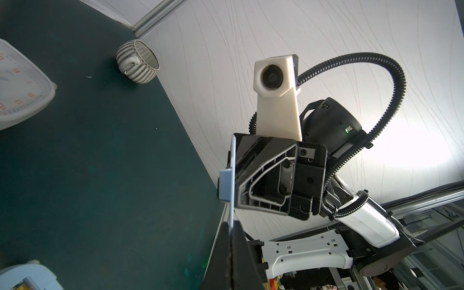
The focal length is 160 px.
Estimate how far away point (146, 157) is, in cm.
38.8
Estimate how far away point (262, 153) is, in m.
0.15
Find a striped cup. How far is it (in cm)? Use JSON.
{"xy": [137, 62], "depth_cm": 40.5}
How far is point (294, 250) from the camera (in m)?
0.40
